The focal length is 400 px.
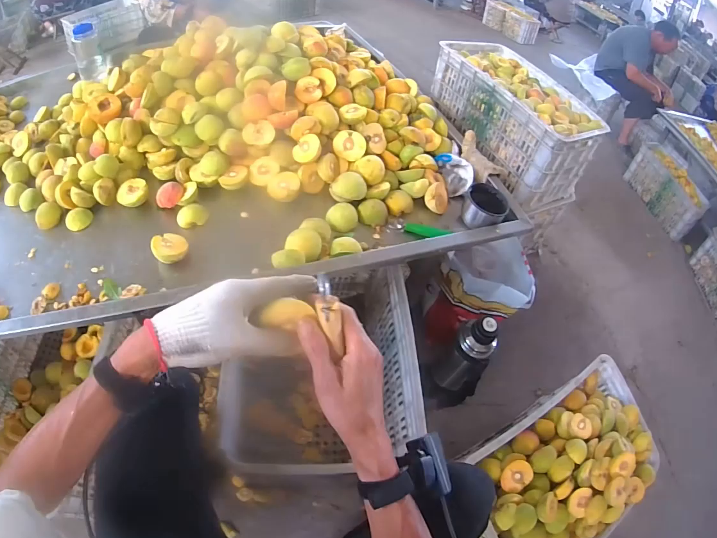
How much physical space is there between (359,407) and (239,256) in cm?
40.2

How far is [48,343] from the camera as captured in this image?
32.17 inches

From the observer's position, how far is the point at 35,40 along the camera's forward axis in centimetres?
210.1

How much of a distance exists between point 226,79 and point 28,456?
0.793m

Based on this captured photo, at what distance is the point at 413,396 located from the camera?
714 mm

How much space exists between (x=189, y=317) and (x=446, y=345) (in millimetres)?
734

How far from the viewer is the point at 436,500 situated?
1.171ft

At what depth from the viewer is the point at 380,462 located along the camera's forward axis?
345 mm

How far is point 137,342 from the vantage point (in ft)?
0.985

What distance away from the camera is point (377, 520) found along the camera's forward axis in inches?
13.21

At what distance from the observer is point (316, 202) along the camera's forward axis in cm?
78.4

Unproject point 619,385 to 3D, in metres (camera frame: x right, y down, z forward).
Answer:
(0.712, 0.298, 0.848)

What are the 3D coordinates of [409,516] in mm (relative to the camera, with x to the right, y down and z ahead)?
(63, 240, 331)

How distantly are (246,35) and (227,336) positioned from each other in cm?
72.1

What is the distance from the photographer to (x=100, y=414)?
28.3cm

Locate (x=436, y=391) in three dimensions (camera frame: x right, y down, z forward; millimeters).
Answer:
(210, 310, 970)
